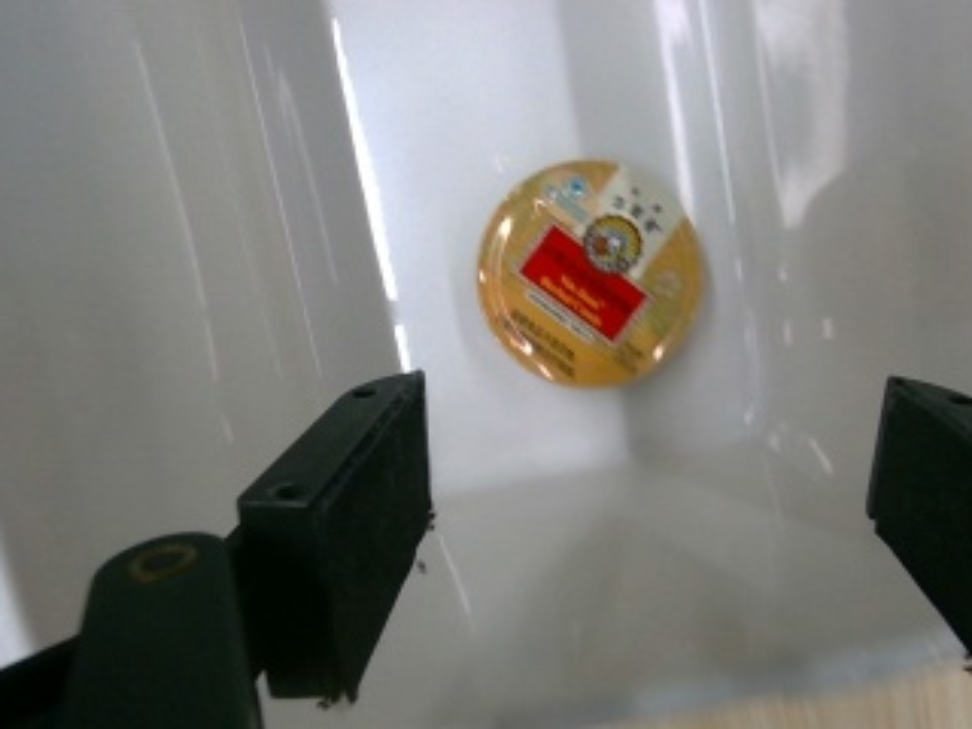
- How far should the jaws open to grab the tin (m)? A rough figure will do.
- 0.07 m
